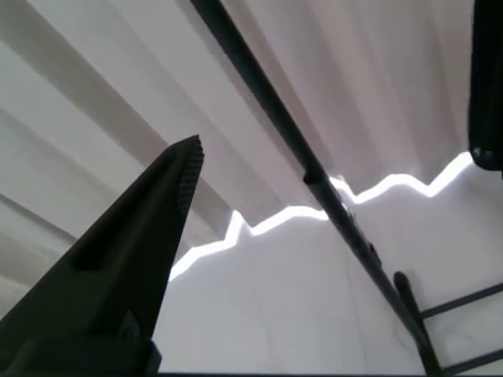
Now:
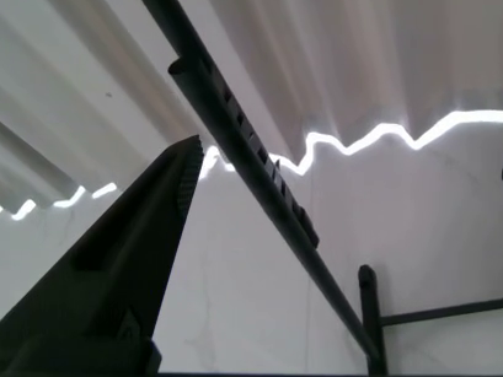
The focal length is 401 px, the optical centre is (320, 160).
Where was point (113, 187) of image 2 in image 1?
hidden
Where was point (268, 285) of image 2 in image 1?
[318, 304]
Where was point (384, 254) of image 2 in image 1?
[410, 260]
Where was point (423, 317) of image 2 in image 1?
[454, 305]
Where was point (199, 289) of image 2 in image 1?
[258, 319]
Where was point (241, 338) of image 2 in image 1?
[306, 353]
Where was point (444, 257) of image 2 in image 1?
[460, 253]
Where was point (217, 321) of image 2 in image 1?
[281, 343]
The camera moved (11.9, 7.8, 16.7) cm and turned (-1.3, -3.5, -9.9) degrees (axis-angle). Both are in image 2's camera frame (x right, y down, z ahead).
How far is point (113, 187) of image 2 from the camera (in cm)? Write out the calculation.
Match in image 1: hidden, so can't triangulate
Estimated depth ≈ 130.3 cm
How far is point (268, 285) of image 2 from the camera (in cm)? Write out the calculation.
Match in image 1: (318, 304)
Lens distortion: small
With the camera's turn undone = (318, 304) rotated by (1.3, 3.5, 9.9) degrees = (319, 293)
Disparity in x = 319 - 268 = 51 px
Pixels from centre = 319 - 320 = -1 px
Depth = (focal length · move right - pixels from centre · move ahead) / disparity = (401 · 11.9 - (-1) · 16.7) / 51 = (4771.9 - (-16.7)) / 51 = 4788.6 / 51 = 93.9 cm
